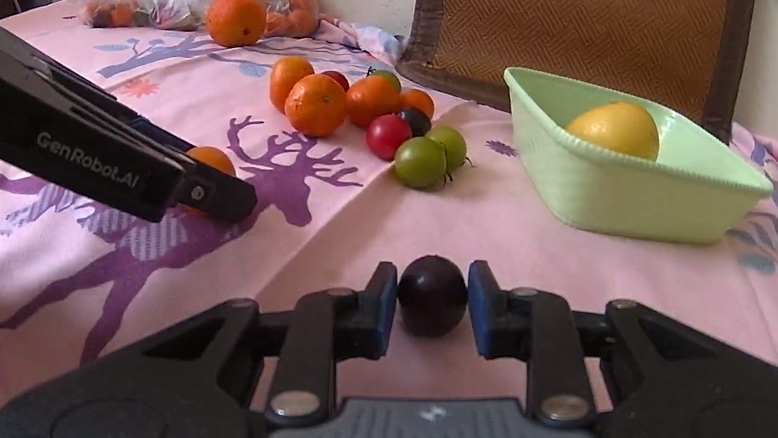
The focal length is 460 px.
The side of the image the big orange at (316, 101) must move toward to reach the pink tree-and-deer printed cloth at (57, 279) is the left.
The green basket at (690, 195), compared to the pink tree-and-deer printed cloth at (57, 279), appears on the right side in the image.
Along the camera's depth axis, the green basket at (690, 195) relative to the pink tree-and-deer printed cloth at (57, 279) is farther.
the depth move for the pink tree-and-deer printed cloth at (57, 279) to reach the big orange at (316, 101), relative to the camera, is farther
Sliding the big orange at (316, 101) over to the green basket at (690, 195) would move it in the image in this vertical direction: down.
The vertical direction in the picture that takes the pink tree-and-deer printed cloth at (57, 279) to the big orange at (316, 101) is up.
